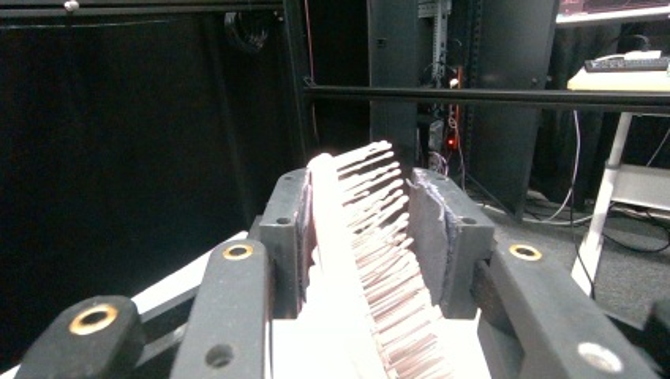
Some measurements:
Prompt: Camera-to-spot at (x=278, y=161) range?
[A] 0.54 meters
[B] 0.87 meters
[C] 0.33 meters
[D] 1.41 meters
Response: D

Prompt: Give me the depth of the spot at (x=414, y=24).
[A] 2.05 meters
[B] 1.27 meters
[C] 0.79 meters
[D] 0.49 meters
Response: B

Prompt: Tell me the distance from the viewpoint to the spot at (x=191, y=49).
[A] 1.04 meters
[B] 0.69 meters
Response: A

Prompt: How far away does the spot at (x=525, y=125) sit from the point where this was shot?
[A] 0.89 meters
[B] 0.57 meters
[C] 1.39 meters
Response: C

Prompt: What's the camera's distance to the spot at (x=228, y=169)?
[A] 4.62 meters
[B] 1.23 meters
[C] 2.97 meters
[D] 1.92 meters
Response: B

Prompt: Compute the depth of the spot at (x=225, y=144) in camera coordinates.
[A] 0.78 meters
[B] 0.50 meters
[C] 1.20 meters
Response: C

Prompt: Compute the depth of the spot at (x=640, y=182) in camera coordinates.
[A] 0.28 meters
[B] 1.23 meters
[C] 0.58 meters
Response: B

